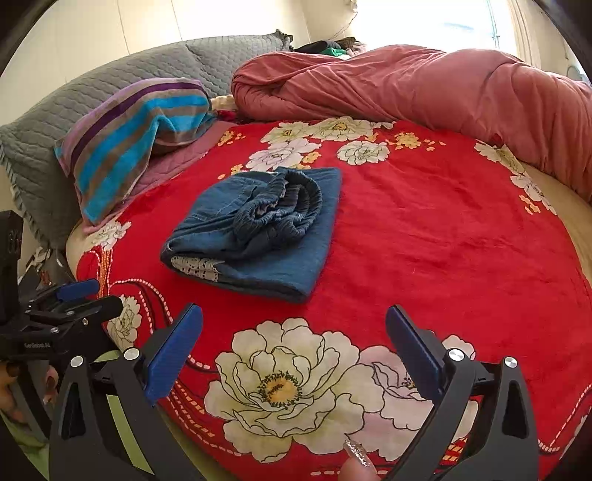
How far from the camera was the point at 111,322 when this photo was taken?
0.754ft

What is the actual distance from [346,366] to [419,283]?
0.101 meters

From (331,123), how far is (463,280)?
1.686 feet

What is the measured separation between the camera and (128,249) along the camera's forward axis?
33.2 centimetres

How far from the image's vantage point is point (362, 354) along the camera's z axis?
0.148m

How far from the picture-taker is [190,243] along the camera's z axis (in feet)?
0.707

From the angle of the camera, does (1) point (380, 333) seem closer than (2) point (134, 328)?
Yes

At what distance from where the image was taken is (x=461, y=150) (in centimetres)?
34.9

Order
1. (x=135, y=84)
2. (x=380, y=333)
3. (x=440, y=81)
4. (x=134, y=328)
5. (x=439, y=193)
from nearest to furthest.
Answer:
(x=380, y=333) < (x=134, y=328) < (x=439, y=193) < (x=440, y=81) < (x=135, y=84)

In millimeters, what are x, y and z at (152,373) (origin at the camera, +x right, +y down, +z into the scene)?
(-51, 46, 60)

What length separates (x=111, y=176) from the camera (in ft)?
1.505

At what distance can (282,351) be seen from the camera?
0.537 feet

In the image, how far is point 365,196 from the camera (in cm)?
30.3

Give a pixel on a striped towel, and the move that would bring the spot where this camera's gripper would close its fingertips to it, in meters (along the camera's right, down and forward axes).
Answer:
(137,137), offset (-0.450, -0.343, 0.354)

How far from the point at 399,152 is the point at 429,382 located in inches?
16.64

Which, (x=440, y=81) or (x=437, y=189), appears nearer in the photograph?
(x=437, y=189)

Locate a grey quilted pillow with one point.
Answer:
(56, 122)

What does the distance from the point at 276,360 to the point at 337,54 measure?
208.1 centimetres

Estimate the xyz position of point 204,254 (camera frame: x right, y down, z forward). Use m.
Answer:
(-0.092, 0.011, 0.220)
